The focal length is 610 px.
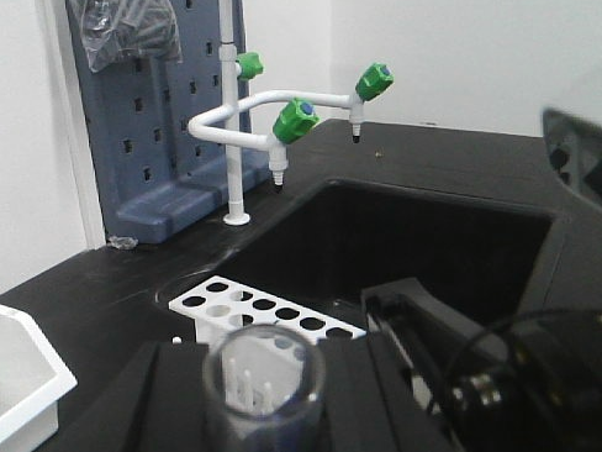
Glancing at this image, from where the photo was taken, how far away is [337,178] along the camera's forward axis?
3.790 ft

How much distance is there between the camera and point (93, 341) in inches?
26.98

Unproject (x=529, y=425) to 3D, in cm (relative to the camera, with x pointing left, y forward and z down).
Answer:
(-7.6, 21.0, 6.7)

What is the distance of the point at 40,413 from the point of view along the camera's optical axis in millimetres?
501

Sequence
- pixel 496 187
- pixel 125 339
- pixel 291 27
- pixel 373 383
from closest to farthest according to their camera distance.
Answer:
pixel 373 383 → pixel 125 339 → pixel 496 187 → pixel 291 27

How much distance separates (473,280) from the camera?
1.050 meters

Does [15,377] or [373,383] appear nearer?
[373,383]

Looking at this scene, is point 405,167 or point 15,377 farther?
point 405,167

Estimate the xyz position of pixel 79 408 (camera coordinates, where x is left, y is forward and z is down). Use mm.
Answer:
(216, 582, 178)

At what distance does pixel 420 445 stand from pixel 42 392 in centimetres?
49.3

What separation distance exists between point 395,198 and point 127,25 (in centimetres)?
53.9

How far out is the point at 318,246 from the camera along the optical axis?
113.7 centimetres

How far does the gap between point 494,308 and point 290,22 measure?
73.0cm

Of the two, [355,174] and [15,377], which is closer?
[15,377]

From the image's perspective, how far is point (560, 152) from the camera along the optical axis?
0.189 meters

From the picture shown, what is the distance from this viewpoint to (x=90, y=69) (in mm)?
756

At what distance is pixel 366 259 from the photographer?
1145 mm

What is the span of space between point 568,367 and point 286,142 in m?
0.579

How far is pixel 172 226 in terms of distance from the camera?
90.0 centimetres

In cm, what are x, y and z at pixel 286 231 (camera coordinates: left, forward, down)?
(2.4, 102.0, 1.0)

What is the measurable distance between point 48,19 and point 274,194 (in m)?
0.474

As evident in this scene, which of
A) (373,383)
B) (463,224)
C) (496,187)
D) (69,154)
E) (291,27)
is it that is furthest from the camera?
(291,27)

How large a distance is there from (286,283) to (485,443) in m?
0.834
